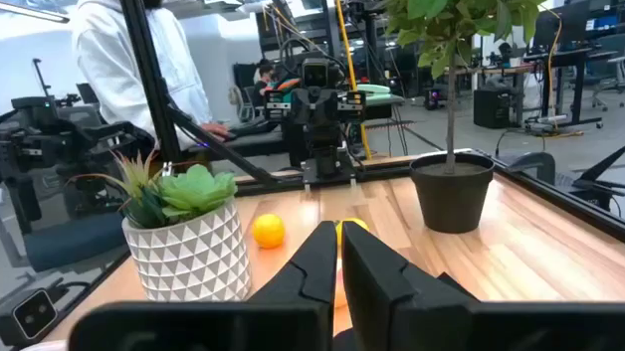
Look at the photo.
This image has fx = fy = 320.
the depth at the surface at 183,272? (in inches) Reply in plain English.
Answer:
Relative to the camera, the surface at 183,272 sits at a depth of 13.5 in.
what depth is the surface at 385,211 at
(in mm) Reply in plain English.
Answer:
In camera coordinates, the surface at 385,211 has a depth of 596 mm.
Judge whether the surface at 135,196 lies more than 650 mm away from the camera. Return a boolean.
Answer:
false
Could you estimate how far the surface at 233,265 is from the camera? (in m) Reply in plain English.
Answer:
In this image, the depth of the surface at 233,265 is roughly 0.379 m.
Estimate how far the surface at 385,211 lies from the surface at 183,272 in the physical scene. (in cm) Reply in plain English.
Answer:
The distance of the surface at 183,272 from the surface at 385,211 is about 37.4 cm.
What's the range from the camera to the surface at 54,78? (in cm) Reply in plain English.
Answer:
The camera sees the surface at 54,78 at a depth of 371.1 cm.
